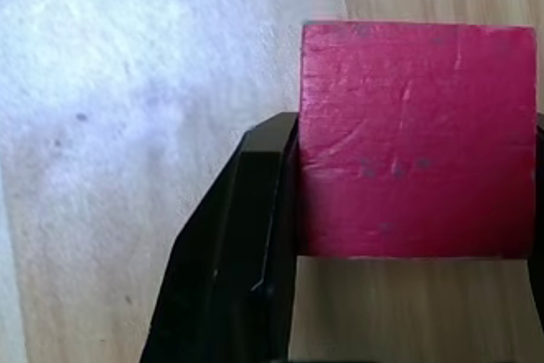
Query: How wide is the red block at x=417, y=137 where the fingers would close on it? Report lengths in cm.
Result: 4.3
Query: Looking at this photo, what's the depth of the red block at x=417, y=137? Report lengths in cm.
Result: 11.4
